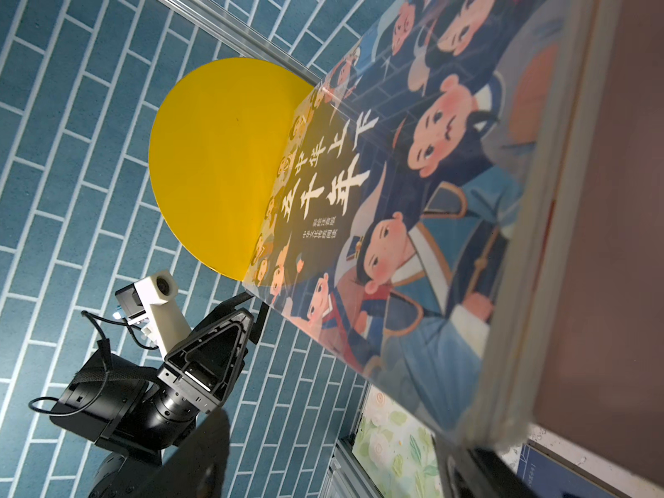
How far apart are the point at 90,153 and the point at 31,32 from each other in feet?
0.54

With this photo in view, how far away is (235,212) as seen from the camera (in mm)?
262

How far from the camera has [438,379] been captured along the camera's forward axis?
0.07m

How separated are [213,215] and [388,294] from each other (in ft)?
0.68

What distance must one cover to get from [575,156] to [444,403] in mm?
69

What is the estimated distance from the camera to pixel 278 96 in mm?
279

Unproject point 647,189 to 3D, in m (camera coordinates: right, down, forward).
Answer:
(0.074, -0.013, 0.068)

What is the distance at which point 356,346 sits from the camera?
100 mm

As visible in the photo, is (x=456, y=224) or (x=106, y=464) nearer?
(x=456, y=224)

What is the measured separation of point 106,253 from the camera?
469mm

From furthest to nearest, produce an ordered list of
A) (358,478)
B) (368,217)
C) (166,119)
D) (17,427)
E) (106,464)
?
(358,478), (17,427), (106,464), (166,119), (368,217)

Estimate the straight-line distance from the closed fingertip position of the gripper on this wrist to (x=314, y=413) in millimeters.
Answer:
677

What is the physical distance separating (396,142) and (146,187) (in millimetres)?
517

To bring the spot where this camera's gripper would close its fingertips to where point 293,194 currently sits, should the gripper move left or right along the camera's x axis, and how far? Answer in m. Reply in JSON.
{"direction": "left", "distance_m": 0.025}

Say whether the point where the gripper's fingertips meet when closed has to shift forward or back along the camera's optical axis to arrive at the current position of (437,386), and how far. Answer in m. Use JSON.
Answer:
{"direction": "back", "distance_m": 0.021}

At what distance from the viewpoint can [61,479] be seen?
0.46 m

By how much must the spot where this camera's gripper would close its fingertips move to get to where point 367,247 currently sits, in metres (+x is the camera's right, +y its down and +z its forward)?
(0.017, -0.054, 0.021)

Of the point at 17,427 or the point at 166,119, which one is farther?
the point at 17,427

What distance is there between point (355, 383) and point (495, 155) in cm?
74.8

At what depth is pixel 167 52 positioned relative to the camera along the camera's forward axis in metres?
0.50

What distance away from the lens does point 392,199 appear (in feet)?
0.36

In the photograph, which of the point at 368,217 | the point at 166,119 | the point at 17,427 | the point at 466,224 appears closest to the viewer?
the point at 466,224

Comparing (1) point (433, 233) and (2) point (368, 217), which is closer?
(1) point (433, 233)

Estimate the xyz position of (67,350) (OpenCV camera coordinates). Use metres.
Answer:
(-0.441, 0.158, 0.452)

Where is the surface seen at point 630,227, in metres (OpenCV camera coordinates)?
(0.071, -0.005, 0.069)

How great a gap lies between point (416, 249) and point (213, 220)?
212 millimetres

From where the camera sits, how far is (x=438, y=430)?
0.07 metres
